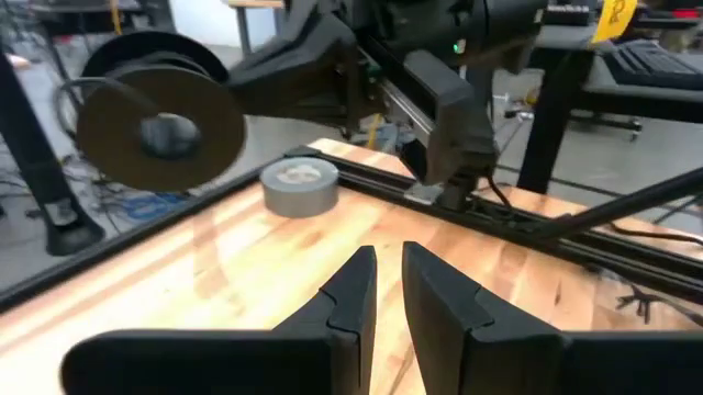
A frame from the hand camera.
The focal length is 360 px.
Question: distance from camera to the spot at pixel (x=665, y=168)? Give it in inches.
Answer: 99.2in

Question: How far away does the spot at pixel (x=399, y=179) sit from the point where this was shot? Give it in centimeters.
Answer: 70.6cm

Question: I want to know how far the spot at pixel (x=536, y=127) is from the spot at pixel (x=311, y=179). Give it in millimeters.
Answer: 608mm

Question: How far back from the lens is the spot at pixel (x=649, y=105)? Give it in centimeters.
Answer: 75.3cm

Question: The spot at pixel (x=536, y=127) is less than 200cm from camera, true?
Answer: yep

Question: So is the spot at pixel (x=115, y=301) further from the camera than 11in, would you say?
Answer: yep

